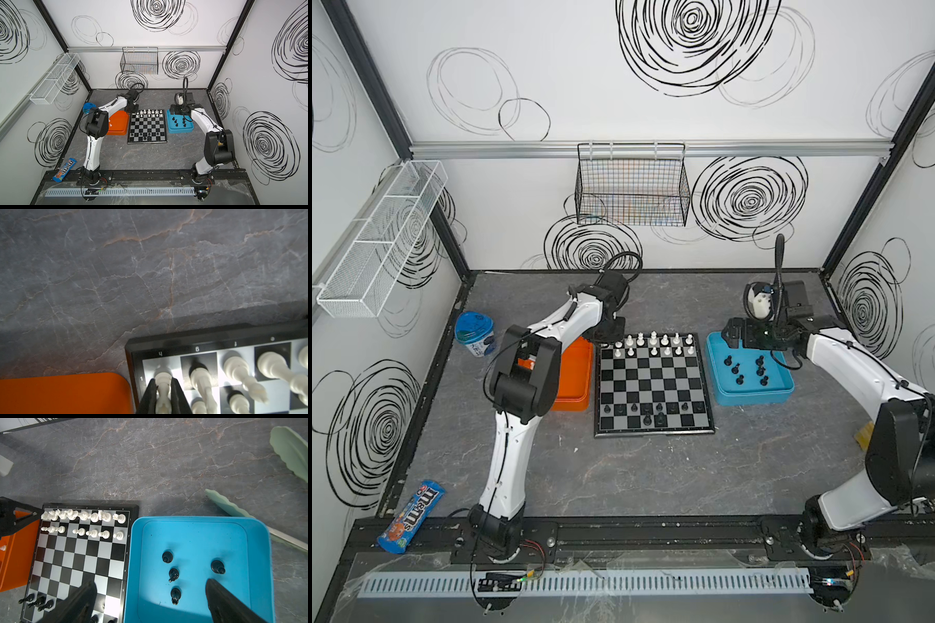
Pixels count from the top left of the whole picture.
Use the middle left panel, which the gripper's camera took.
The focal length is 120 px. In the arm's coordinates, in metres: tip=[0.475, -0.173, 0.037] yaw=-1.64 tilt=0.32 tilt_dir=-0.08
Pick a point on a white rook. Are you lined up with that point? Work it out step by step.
White rook: at (161, 375)
Spot straight below the gripper: (163, 384)
Error right in the image ≈ -0.001 m
Error up in the image ≈ 0.000 m
Image right, in the arm's axes = (cos(yaw), sin(yaw)) = (cos(-1.64), sin(-1.64)) = (-0.069, -0.998)
Image up, in the arm's axes = (-sin(yaw), cos(yaw)) = (0.998, -0.069)
Move = error right × image right + error up × image up = -0.001 × (-0.069, -0.998) + 0.000 × (0.998, -0.069) = (0.000, 0.001) m
Goal = tip + move = (0.475, -0.173) + (0.000, 0.001) = (0.475, -0.172) m
Distance to move = √(0.000² + 0.001²) = 0.001 m
Lined up (within 0.02 m)? 0.001 < 0.02, so yes
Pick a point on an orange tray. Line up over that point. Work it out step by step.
Orange tray: at (56, 396)
Spot straight below the gripper: (163, 384)
Error right in the image ≈ -0.086 m
Error up in the image ≈ -0.012 m
Image right, in the arm's axes = (cos(yaw), sin(yaw)) = (cos(-1.64), sin(-1.64)) = (-0.069, -0.998)
Image up, in the arm's axes = (-sin(yaw), cos(yaw)) = (0.998, -0.069)
Move = error right × image right + error up × image up = -0.086 × (-0.069, -0.998) + (-0.012) × (0.998, -0.069) = (-0.006, 0.087) m
Goal = tip + move = (0.475, -0.173) + (-0.006, 0.087) = (0.469, -0.086) m
Distance to move = √((-0.006)² + 0.087²) = 0.087 m
Lined up before moving (within 0.02 m)? 0.087 ≥ 0.02, so no
